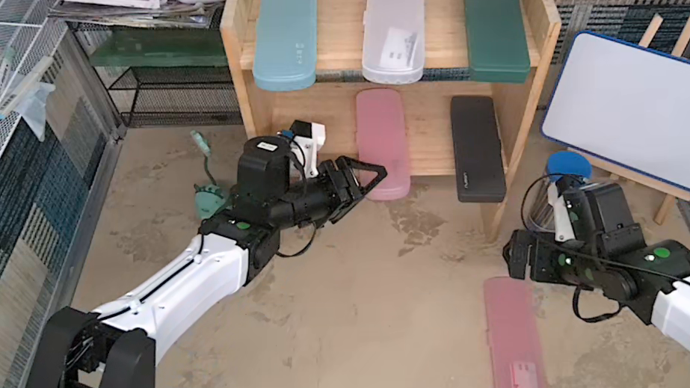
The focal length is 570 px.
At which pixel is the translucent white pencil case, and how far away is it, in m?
(392, 34), 0.704 m
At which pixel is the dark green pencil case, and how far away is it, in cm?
(497, 52), 69.4 cm
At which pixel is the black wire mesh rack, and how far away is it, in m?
(145, 94), 1.213 m
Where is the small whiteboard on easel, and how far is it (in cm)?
(644, 118), 108.0 cm
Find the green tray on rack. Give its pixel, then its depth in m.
(126, 48), 1.004 m
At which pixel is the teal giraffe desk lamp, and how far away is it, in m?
(201, 143), 0.869 m
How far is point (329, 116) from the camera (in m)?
0.94
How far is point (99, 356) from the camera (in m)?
0.49
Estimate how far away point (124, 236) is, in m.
1.05
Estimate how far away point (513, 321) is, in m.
0.94
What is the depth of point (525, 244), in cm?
76.2
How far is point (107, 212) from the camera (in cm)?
108.9
